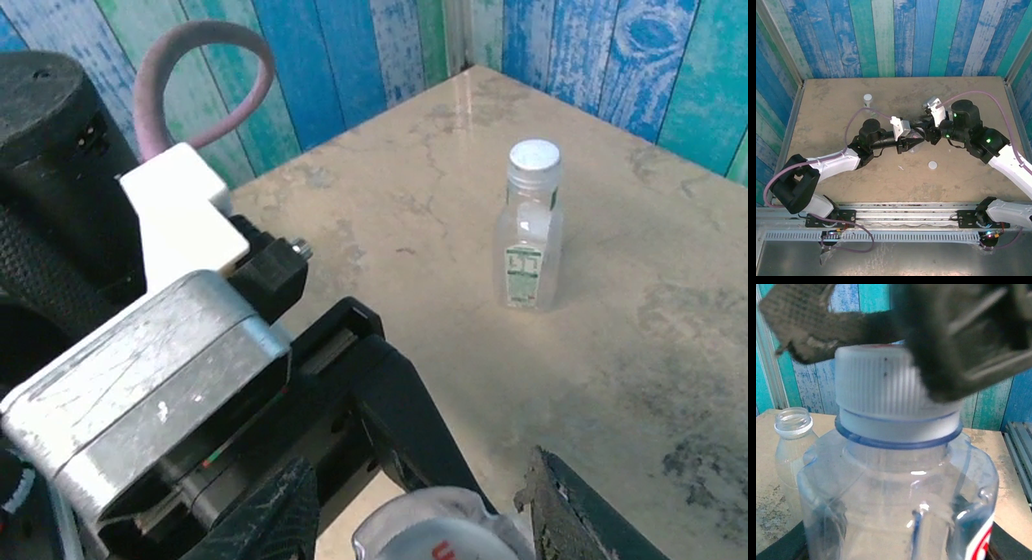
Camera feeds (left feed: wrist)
> Please check if the capped small bottle at <529, 226>'s width goes beyond 5 inches.
no
> Give the depth of the capped small bottle at <529, 226> relative to the camera.
about 16.3 inches
